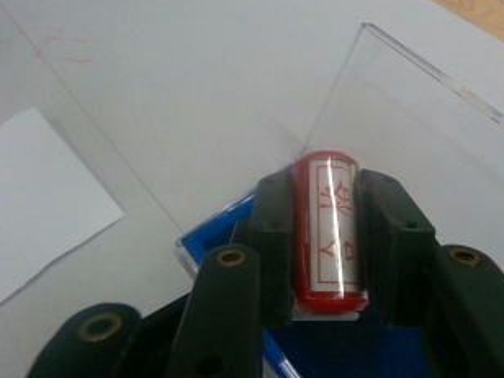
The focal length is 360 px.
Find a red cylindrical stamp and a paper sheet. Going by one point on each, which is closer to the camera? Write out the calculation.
Red cylindrical stamp: at (329, 283), depth ≈ 8.4 cm
Paper sheet: at (30, 205), depth ≈ 20.2 cm
Comparison: 8.4 < 20.2
Closer: red cylindrical stamp
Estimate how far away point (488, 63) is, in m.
0.29
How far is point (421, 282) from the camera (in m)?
0.07
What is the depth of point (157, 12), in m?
0.30
